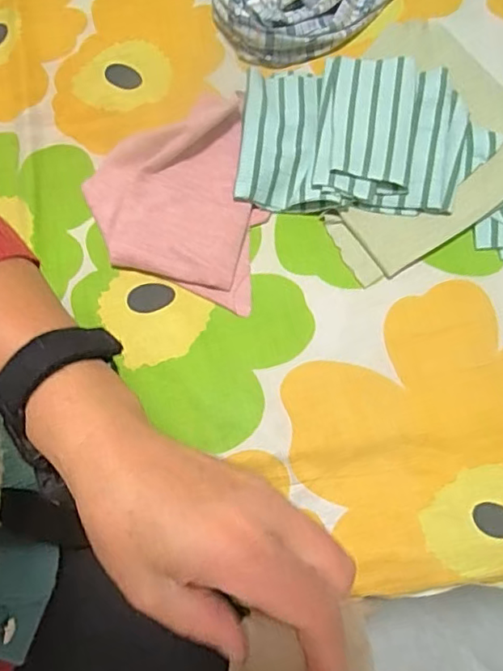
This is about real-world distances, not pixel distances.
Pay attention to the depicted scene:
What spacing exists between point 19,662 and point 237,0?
0.698 m

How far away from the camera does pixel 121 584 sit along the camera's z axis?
0.240 m

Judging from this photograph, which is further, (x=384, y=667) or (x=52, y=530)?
(x=384, y=667)

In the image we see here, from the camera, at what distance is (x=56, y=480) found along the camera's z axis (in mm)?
316

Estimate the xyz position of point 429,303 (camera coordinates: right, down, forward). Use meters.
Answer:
(0.194, -0.038, 0.645)

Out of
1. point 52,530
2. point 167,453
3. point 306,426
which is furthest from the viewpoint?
point 306,426

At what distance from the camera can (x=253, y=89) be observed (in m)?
0.680

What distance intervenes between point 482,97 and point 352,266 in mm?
267

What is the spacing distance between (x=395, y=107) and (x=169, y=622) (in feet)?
1.973

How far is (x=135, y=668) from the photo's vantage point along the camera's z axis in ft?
1.568

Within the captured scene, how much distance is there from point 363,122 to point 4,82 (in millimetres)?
454

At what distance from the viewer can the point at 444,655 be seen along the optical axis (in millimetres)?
1100

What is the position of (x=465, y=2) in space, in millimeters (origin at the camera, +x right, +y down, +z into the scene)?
(274, -431, 731)

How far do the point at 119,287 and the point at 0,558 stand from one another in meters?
0.314

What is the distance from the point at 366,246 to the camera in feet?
2.136

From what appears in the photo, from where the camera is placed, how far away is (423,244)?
652 mm

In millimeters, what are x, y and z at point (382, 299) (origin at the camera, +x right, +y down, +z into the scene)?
(143, -43, 645)

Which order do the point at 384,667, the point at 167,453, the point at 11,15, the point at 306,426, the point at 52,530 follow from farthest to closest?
the point at 384,667 > the point at 11,15 > the point at 306,426 > the point at 52,530 > the point at 167,453

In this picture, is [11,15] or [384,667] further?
[384,667]

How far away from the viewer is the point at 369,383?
62.6cm

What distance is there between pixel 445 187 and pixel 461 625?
33.32 inches

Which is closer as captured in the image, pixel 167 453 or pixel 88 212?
pixel 167 453

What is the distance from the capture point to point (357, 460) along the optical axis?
61.9 cm
